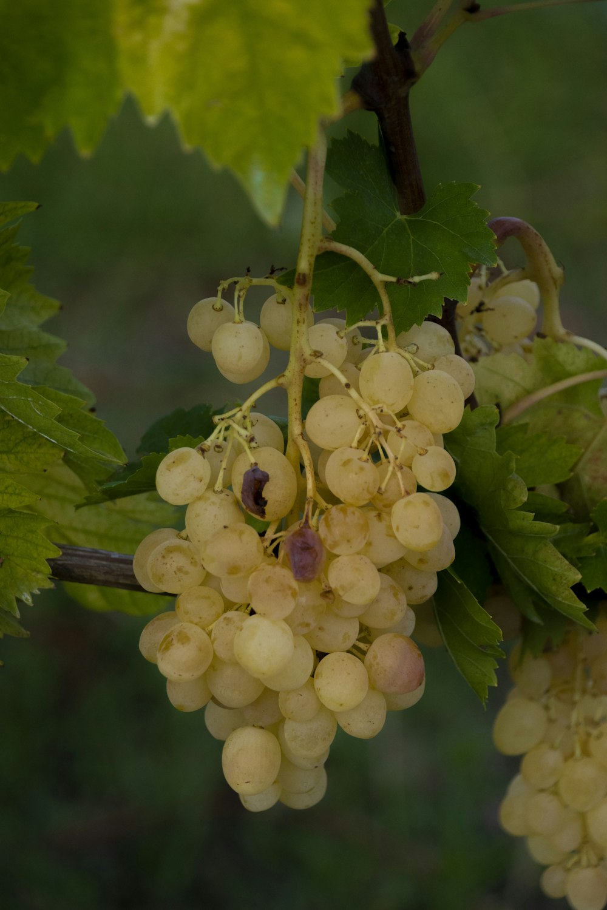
Q1. In the real world, how long is the grape bunch @ (315, 543)?
A1. 12.7 centimeters

Q2. Tell me how wide the single grape @ (274, 484) is.
A2. 1.6 centimeters

Q3. How wide is the brown branch @ (94, 568), for grasping purposes?
A3. 1.0 centimeters

